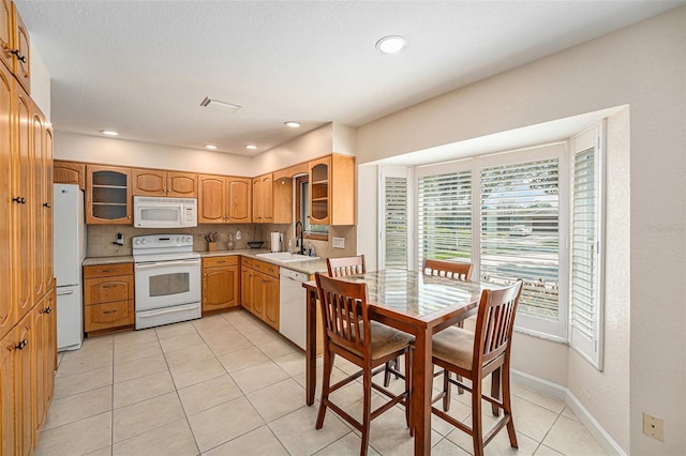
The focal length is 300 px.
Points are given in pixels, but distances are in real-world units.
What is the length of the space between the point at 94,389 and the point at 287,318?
5.44 feet

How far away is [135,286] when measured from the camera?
12.0ft

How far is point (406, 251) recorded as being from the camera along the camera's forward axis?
3389mm

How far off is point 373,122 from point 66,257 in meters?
3.41

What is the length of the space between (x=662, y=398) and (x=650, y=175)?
1.13m

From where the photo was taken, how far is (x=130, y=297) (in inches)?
144

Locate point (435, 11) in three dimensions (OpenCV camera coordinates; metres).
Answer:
(0.47, -1.10, 1.53)

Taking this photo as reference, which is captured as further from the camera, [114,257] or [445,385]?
[114,257]

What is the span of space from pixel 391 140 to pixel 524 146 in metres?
1.14

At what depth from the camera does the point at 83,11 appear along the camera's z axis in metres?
1.56

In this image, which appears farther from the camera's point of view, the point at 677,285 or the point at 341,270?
the point at 341,270

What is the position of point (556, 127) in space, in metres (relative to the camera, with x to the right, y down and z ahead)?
(1.44, -0.68, 2.03)

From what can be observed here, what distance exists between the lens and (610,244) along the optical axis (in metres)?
1.80

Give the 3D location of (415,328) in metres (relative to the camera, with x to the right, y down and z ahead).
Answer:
(0.37, 0.51, 1.53)

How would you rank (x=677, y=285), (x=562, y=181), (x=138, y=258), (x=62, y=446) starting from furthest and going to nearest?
(x=138, y=258) > (x=562, y=181) > (x=62, y=446) > (x=677, y=285)

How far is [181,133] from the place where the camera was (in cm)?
367

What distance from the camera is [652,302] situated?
1.54 metres

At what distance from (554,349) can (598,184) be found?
1270mm

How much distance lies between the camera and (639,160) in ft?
5.18

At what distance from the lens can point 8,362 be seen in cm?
127

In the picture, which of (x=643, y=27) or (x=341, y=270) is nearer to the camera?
(x=643, y=27)

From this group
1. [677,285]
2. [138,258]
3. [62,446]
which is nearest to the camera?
[677,285]

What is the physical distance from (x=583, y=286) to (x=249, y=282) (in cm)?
365
